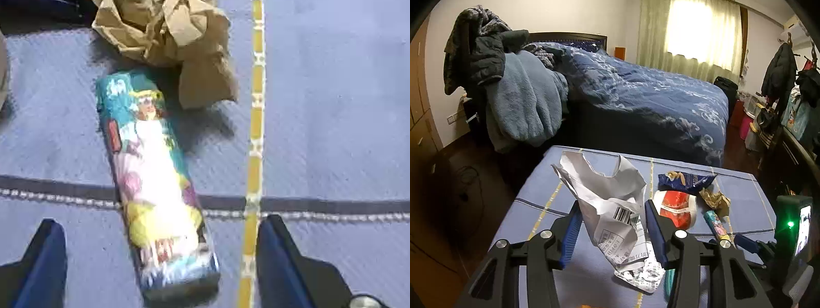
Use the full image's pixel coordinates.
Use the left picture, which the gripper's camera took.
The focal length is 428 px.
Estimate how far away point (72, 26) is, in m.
0.184
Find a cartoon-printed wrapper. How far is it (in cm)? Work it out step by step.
Pixel: (156, 184)
Edges: (117, 196), (187, 174)
Span in the image = sqrt((187 - 117)^2 + (196 - 174)^2) = 73 px
Real span: about 2.3 cm
Distance from the camera = focal length * real span / span in the image = 428 * 2.3 / 73 = 13.5 cm
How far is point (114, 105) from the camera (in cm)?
14.6
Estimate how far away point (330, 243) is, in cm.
12.4
